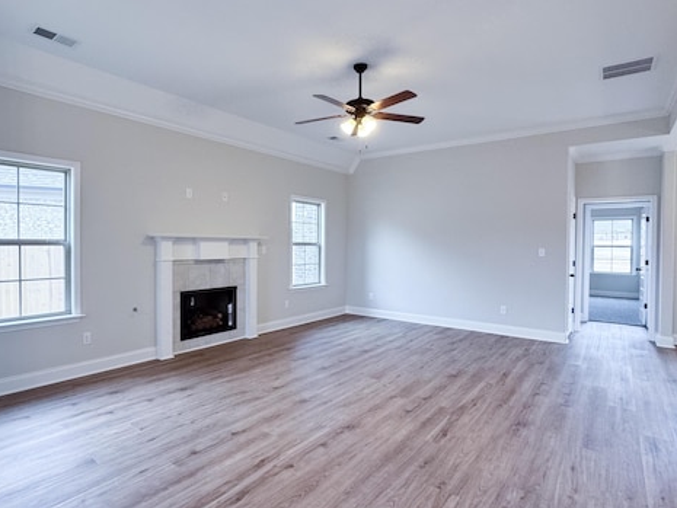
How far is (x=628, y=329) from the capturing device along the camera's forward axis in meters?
7.10

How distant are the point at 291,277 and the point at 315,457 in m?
4.21

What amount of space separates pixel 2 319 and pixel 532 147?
21.9 ft

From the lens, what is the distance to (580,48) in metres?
3.67

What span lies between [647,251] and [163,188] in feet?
23.1

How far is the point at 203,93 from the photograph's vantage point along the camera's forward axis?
4.47 m

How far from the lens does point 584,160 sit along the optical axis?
6865mm

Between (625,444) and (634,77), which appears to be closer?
(625,444)

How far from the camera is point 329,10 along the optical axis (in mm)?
2965

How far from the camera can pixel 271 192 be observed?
629cm

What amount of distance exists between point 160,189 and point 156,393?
2329 millimetres

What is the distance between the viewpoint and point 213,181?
210 inches

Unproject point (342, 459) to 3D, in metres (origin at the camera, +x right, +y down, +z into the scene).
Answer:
(0.02, 1.30, 2.66)

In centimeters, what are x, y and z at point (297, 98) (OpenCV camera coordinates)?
(-48, -177, 470)

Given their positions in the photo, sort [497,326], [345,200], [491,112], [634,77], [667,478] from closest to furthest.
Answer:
[667,478], [634,77], [491,112], [497,326], [345,200]

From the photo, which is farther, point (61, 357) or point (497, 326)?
point (497, 326)

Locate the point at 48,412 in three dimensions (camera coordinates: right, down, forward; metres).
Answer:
(-2.29, 1.25, 3.06)

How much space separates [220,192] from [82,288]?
216cm

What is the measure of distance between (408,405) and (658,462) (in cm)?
161

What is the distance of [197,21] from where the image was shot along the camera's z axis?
302 centimetres

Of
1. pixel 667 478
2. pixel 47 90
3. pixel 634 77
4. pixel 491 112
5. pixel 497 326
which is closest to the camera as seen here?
pixel 667 478

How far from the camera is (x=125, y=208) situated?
14.2 feet

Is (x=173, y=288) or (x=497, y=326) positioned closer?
(x=173, y=288)
